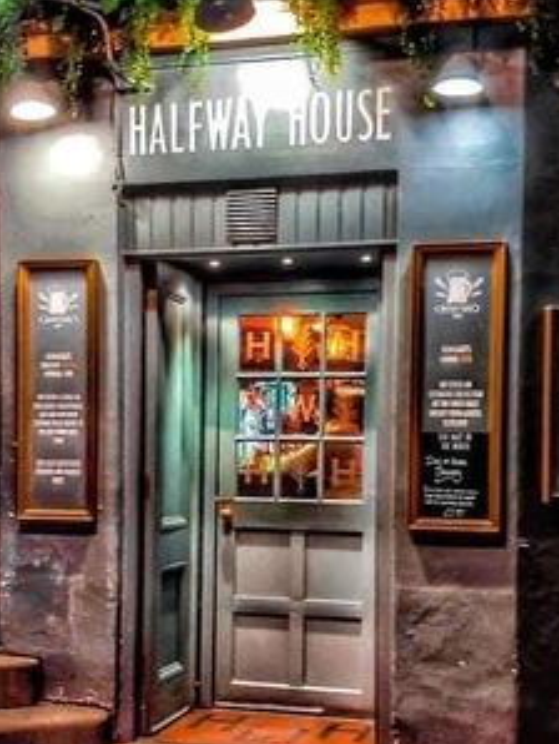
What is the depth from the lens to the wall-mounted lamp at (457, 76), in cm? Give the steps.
Edge pixels: (429, 86), (486, 86)
Actual span across the line of sight ~ 29.1 cm
Span in pixels = 486 - 429 = 57 px
Focal length ~ 1210 px
Depth = focal length * actual span / span in pixels = 1210 * 29.1 / 57 = 617.7 cm
